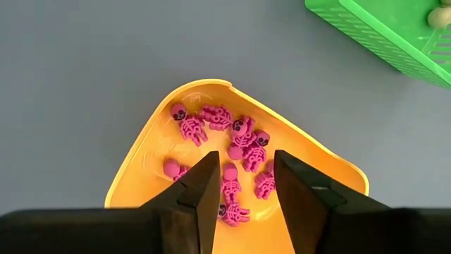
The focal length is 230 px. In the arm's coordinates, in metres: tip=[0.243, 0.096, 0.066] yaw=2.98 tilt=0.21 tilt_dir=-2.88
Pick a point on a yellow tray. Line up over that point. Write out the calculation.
Yellow tray: pixel (141, 180)
Where the gripper would land: (222, 130)
Gap right in the image ≈ -0.058 m
Gap up in the image ≈ -0.032 m
Image right, in the arm's axes = (cos(yaw), sin(yaw)) = (cos(2.98), sin(2.98)) = (-0.987, 0.161)
Image up, in the arm's axes = (-sin(yaw), cos(yaw)) = (-0.161, -0.987)
Move = gap right * image right + gap up * image up = -0.058 * (-0.987, 0.161) + (-0.032) * (-0.161, -0.987) = (0.062, 0.022) m
New position = tip + move = (0.243, 0.096) + (0.062, 0.022) = (0.305, 0.118) m
Distance to move = sqrt(0.062^2 + 0.022^2) = 0.066 m
Lined up before moving (within 0.02 m)? 0.066 >= 0.02, so no
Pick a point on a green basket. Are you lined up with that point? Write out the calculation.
Green basket: pixel (373, 27)
Where the gripper would land: (222, 130)
Gap right in the image ≈ 0.073 m
Gap up in the image ≈ 0.066 m
Image right, in the arm's axes = (cos(yaw), sin(yaw)) = (cos(2.98), sin(2.98)) = (-0.987, 0.161)
Image up, in the arm's axes = (-sin(yaw), cos(yaw)) = (-0.161, -0.987)
Move = gap right * image right + gap up * image up = 0.073 * (-0.987, 0.161) + 0.066 * (-0.161, -0.987) = (-0.083, -0.053) m
New position = tip + move = (0.243, 0.096) + (-0.083, -0.053) = (0.160, 0.043) m
Distance to move = sqrt((-0.083)^2 + (-0.053)^2) = 0.098 m
Lined up (within 0.02 m)? 0.098 >= 0.02, so no
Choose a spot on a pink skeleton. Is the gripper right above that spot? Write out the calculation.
Pink skeleton: pixel (192, 123)
Where the gripper would land: (222, 130)
Gap right in the image ≈ -0.021 m
Gap up in the image ≈ 0.007 m
Image right, in the arm's axes = (cos(yaw), sin(yaw)) = (cos(2.98), sin(2.98)) = (-0.987, 0.161)
Image up, in the arm's axes = (-sin(yaw), cos(yaw)) = (-0.161, -0.987)
Move = gap right * image right + gap up * image up = -0.021 * (-0.987, 0.161) + 0.007 * (-0.161, -0.987) = (0.020, -0.010) m
New position = tip + move = (0.243, 0.096) + (0.020, -0.010) = (0.263, 0.086) m
Distance to move = sqrt(0.020^2 + (-0.010)^2) = 0.022 m
Lined up (within 0.02 m)? 0.022 >= 0.02, so no
